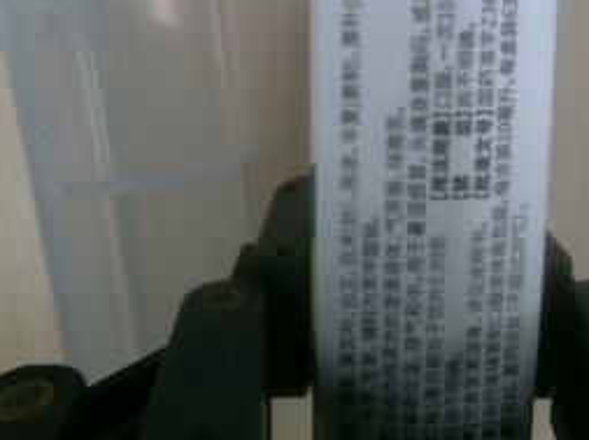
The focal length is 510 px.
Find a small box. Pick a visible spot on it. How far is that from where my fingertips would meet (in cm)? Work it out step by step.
Where the fingertips would meet: pixel (381, 210), depth ≈ 11.2 cm
Small box: pixel (431, 171), depth ≈ 6.3 cm
Forward = object depth - fingertip depth = 6.3 - 11.2 = -4.9 cm
Right of the fingertips ≈ 0.2 cm
Down from the fingertips ≈ -0.8 cm
Straight-line distance = sqrt(forward^2 + right^2 + down^2) = sqrt((-4.9)^2 + 0.2^2 + (-0.8)^2) = 5.0 cm
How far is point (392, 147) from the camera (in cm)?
6.2
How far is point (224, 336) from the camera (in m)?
0.06
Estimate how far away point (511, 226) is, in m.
0.07
